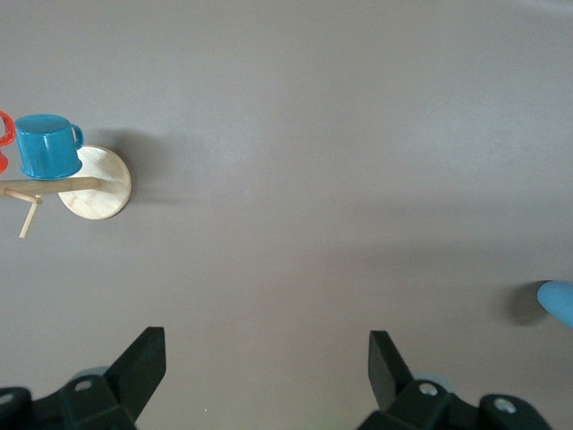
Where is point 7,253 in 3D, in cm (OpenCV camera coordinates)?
(-51.9, 6.3, 63.4)

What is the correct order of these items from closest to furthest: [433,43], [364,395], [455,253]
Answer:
[433,43]
[455,253]
[364,395]

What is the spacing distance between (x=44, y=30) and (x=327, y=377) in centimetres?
79.1

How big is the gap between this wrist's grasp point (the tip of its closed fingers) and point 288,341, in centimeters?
51.7

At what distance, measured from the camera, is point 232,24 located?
0.57 meters

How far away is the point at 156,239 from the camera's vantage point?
0.63m

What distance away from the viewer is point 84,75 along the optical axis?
0.59 meters

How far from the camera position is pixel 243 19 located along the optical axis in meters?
0.57

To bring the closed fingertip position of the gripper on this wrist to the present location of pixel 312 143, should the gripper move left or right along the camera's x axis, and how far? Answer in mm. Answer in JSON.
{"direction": "right", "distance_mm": 51}

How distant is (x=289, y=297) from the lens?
640 millimetres

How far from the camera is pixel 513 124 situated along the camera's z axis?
1.946 feet

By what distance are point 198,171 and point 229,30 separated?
0.791 feet

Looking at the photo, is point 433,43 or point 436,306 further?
point 436,306

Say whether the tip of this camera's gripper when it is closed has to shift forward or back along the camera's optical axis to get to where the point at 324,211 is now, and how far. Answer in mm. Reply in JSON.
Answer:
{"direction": "forward", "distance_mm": 453}

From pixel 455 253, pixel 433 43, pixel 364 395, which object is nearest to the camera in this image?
pixel 433 43

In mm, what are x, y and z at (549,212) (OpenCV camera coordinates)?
(464, -11, 614)

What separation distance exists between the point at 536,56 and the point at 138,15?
67.1 centimetres

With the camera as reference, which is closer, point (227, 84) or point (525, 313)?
point (227, 84)

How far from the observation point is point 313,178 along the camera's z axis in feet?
2.00

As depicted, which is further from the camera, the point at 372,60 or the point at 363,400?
the point at 363,400

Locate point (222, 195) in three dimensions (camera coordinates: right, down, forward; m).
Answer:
(-0.118, -0.041, 0.615)

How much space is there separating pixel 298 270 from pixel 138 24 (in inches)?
19.74

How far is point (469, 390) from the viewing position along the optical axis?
664mm

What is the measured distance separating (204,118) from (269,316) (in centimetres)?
37.4

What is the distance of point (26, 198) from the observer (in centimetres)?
39.1

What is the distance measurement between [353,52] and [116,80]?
1.328 ft

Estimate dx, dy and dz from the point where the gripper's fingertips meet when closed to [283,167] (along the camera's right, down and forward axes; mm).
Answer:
(0, -151, 443)
